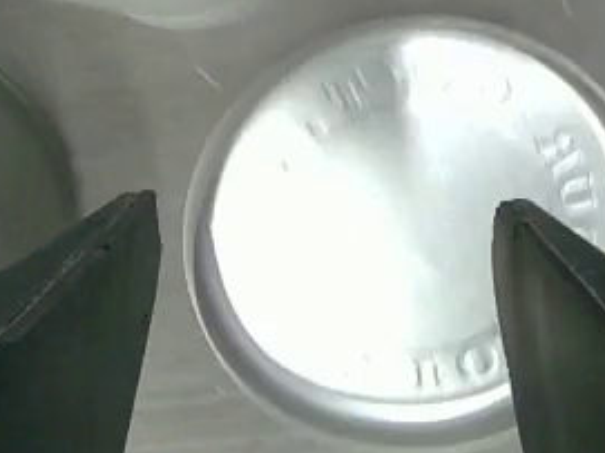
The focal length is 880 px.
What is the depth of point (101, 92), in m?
0.300
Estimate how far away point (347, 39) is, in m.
0.287
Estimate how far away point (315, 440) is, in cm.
29.2
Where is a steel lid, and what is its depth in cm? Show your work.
Pixel: (351, 184)
Edge pixels: (255, 394), (561, 58)
Apparent size = √((561 - 255)² + (394 - 58)²) = 454 px
Physical size ≈ 15.0 cm
Distance = focal length · physical size / apparent size = 880 · 15.0 / 454 = 29.1 cm
